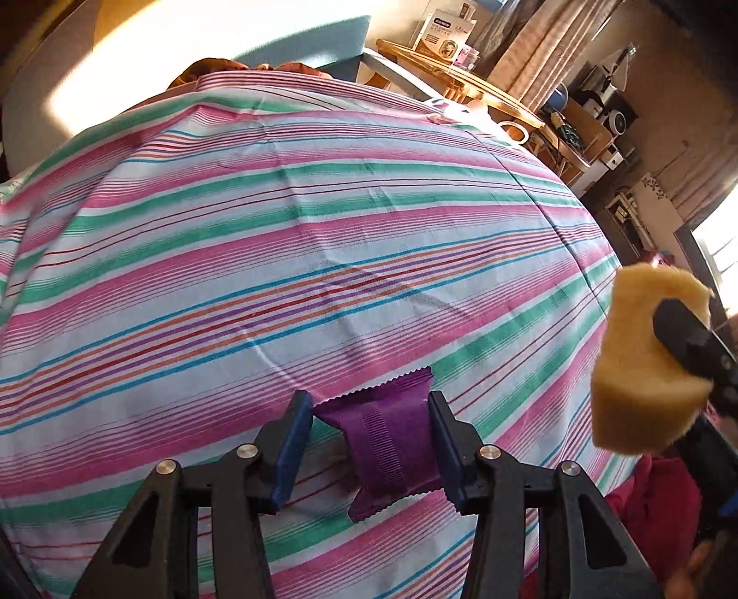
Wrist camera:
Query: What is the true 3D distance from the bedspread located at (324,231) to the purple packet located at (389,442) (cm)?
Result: 14.1cm.
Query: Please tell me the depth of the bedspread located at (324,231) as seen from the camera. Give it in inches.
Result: 7.2in.
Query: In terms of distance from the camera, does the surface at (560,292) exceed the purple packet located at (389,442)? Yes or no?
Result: Yes.
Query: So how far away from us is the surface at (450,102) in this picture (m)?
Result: 0.435m.
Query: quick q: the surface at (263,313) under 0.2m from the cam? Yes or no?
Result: Yes.
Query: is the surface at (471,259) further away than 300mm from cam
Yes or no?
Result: No.
